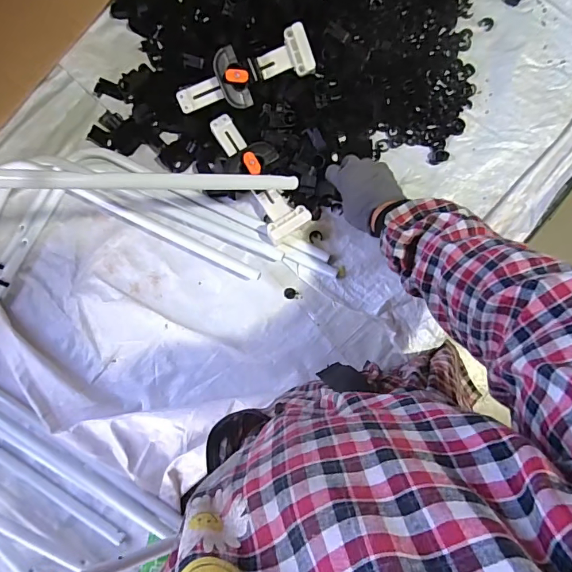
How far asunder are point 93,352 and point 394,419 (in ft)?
1.769

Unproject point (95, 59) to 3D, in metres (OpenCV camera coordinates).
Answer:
(-0.318, -0.377, 0.718)

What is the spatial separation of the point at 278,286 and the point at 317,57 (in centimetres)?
33.0

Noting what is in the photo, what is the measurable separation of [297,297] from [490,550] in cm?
48.1

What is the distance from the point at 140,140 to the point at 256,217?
9.03 inches

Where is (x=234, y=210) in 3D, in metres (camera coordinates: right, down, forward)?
(-0.078, -0.114, 0.651)

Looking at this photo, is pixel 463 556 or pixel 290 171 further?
pixel 290 171

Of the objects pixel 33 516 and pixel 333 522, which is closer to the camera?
pixel 333 522

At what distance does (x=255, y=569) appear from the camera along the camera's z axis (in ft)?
0.631

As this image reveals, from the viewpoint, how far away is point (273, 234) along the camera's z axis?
0.600 meters

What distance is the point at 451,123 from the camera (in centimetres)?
62.9

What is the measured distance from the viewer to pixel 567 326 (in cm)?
26.9

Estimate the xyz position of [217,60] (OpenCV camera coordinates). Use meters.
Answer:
(-0.093, -0.309, 0.590)

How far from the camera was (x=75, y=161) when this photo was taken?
2.258ft

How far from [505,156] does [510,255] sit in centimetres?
34.4

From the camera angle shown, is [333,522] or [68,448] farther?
[68,448]

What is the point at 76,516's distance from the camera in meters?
0.617

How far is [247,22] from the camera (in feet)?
2.127

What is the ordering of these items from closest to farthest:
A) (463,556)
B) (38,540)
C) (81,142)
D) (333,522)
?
(463,556) < (333,522) < (38,540) < (81,142)

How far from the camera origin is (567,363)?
246 mm

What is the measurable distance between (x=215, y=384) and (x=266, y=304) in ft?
0.452

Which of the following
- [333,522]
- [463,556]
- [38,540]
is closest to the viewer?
[463,556]

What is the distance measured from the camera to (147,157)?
0.688 m
